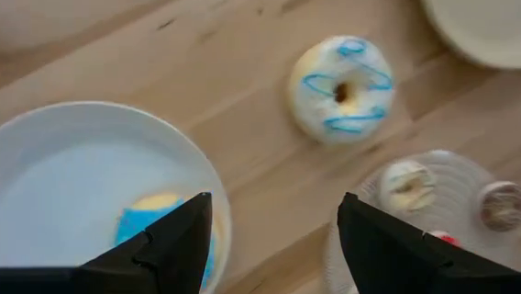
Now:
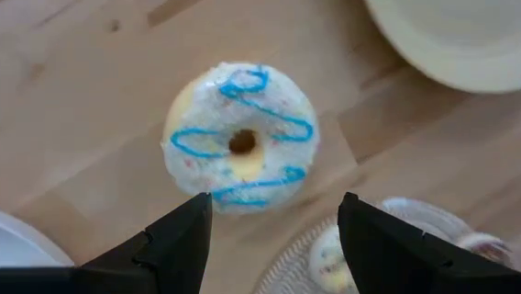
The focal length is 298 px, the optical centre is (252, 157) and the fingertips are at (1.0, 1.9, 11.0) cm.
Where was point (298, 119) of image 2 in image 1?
[384, 74]
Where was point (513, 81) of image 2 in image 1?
out of view
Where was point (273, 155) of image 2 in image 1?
[366, 98]
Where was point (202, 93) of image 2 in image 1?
[326, 51]
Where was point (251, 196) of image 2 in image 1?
[350, 125]
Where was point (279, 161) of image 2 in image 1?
[370, 102]
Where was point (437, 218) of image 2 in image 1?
[471, 168]
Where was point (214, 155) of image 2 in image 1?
[329, 94]
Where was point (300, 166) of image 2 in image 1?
[383, 107]
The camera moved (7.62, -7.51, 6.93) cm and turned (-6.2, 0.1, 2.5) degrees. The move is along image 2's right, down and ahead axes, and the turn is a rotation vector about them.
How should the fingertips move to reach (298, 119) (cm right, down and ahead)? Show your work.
Match in image 1: (384, 74)
Lens distortion: small
With the camera's turn undone = (384, 74) rotated by (6.2, -0.1, -2.5) degrees = (384, 32)
Parallax in y = 32 - 119 = -87 px
Pixels from centre = 32 - 157 = -125 px
Depth = (focal length * move down - pixels from centre * move ahead) / parallax = (298 * (-7.51) - (-125) * 6.93) / (-87) = (-2237.98 - (-866.25)) / (-87) = -1371.73 / (-87) = 15.8 cm
Right of the camera = (x - centre x) * depth / focal length = (298 - 252) * 15.8 / 298 = 2.4 cm
Down from the camera = (y - centre y) * depth / focal length = (119 - 157) * 15.8 / 298 = -2.0 cm
From the fingertips = (right, down, depth) - fingertips = (2.4, -2.0, 15.8) - (1.0, 1.9, 11.0) = (1.4, -3.9, 4.8) cm
Is that point where the fingertips would close? no
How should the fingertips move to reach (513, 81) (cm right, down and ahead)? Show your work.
Match in image 1: out of view, so can't triangulate
Estimated depth ~ 17.9 cm
Right of the camera ~ 15.9 cm
Down from the camera ~ -4.7 cm
From the fingertips = (right, down, depth) - fingertips = (15.9, -4.7, 17.9) - (1.0, 1.9, 11.0) = (14.9, -6.6, 6.9) cm
Is that point where the fingertips would close? no
